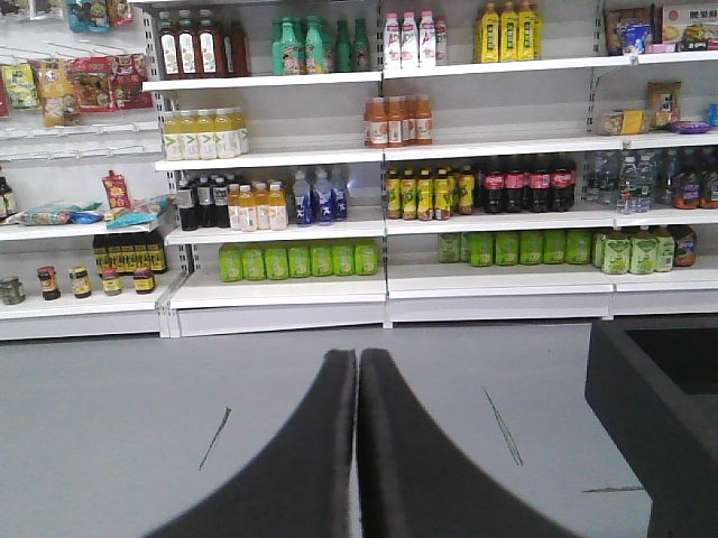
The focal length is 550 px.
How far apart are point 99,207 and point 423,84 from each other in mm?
1505

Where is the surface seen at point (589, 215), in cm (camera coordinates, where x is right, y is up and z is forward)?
(93.3, 14.3, 222.3)

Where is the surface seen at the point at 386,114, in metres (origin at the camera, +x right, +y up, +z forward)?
(0.122, 0.540, 2.191)

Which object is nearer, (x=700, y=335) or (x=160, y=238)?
(x=700, y=335)

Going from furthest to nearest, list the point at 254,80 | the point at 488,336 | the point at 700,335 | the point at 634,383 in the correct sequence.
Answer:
the point at 488,336 → the point at 254,80 → the point at 700,335 → the point at 634,383

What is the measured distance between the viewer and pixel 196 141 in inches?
82.76

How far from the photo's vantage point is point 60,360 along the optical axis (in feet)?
7.04

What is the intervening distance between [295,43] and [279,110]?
1.260ft

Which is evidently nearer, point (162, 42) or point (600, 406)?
point (600, 406)

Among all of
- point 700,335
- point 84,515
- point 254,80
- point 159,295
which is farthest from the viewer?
point 159,295

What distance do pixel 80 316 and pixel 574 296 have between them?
197.5 cm

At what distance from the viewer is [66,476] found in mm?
1512

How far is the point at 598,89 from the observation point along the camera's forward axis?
2306mm

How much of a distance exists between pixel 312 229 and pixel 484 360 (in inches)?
32.76

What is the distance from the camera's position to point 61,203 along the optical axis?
7.951 ft

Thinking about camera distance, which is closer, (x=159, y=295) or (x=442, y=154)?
(x=442, y=154)

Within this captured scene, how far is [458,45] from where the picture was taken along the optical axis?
2.27 metres

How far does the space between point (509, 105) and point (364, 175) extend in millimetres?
679

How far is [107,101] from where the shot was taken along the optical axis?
2.33 metres

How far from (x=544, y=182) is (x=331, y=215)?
2.824 feet

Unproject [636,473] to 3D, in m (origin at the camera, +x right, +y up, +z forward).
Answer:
(0.268, -0.212, 0.533)

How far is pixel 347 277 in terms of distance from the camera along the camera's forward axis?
7.834ft

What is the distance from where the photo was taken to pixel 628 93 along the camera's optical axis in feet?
7.58
